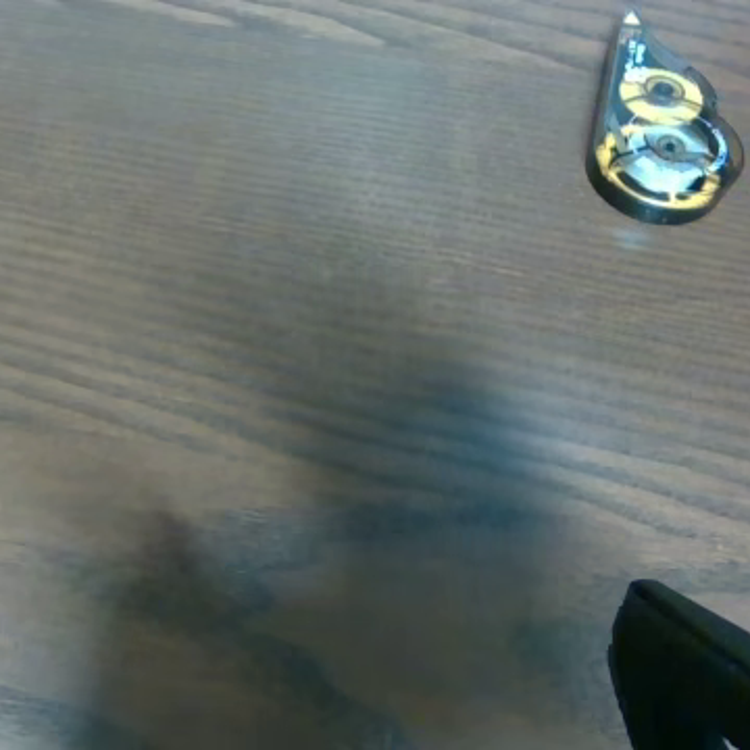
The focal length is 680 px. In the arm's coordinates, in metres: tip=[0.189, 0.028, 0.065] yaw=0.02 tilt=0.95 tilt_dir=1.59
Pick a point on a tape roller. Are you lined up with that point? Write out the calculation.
Tape roller: at (663, 148)
Spot straight below the gripper: (290, 667)
Gap right in the image: about 0.123 m
Gap up in the image: about 0.159 m
Image right, in the arm's axes = (cos(yaw), sin(yaw)) = (cos(0.02), sin(0.02)) = (1.000, 0.020)
Image up, in the arm's axes = (-sin(yaw), cos(yaw)) = (-0.020, 1.000)
Move = gap right * image right + gap up * image up = 0.123 * (1.000, 0.020) + 0.159 * (-0.020, 1.000) = (0.120, 0.161) m
Goal = tip + move = (0.189, 0.028) + (0.120, 0.161) = (0.309, 0.189) m
Distance to move = sqrt(0.120^2 + 0.161^2) = 0.201 m
Lined up (within 0.02 m)? 0.201 >= 0.02, so no
